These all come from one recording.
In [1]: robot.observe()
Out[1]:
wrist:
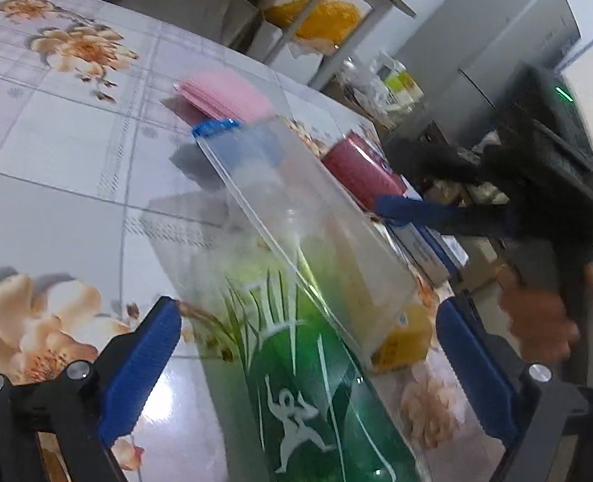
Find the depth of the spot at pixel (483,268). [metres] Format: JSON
{"estimate_m": 1.553}
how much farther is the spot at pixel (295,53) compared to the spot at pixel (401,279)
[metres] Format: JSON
{"estimate_m": 1.276}
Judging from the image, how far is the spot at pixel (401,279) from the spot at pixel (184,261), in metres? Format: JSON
{"estimate_m": 0.131}
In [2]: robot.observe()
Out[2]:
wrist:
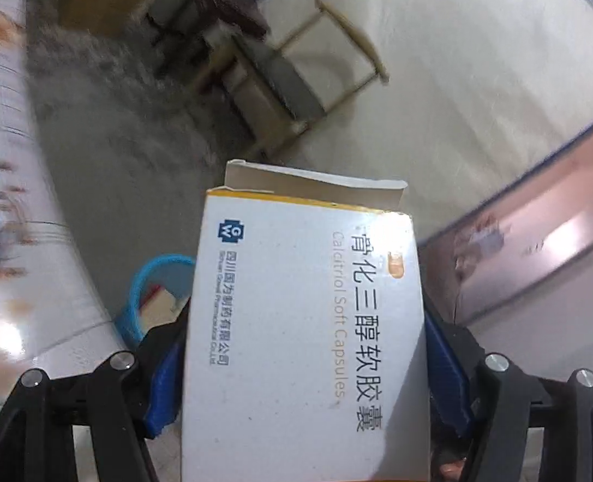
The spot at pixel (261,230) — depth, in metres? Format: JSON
{"estimate_m": 0.103}
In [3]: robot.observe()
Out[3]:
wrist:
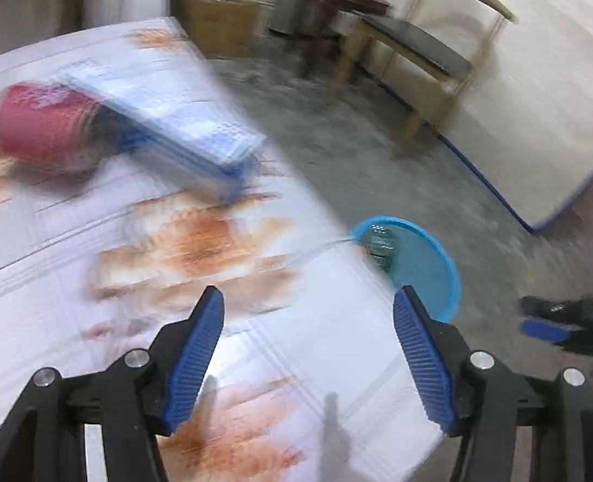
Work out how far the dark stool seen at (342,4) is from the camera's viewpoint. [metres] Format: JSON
{"estimate_m": 1.067}
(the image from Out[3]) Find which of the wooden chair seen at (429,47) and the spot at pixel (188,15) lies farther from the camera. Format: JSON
{"estimate": "spot at pixel (188,15)"}
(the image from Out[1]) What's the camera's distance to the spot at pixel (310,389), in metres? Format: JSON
{"estimate_m": 0.132}
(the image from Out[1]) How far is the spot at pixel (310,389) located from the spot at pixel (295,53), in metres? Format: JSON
{"estimate_m": 1.636}
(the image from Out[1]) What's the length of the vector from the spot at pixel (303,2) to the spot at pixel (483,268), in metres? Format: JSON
{"estimate_m": 1.684}
